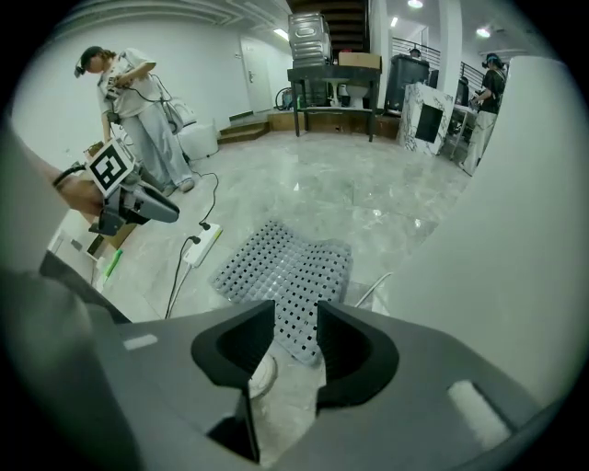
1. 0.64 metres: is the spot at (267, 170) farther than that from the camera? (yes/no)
yes
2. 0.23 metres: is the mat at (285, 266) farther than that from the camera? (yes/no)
yes
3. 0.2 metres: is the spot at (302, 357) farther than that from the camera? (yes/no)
yes
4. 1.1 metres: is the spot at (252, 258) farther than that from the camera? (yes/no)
no
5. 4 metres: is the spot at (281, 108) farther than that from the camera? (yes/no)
no
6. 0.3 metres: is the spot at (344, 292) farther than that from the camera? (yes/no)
yes
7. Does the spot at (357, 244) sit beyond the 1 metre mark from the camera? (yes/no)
no
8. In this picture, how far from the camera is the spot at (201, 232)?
The camera is 0.630 metres from the spot at (201, 232).
